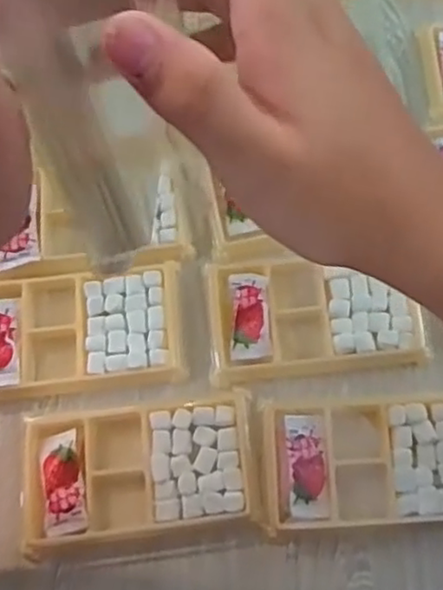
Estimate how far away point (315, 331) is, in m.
0.413
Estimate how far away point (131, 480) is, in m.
0.381
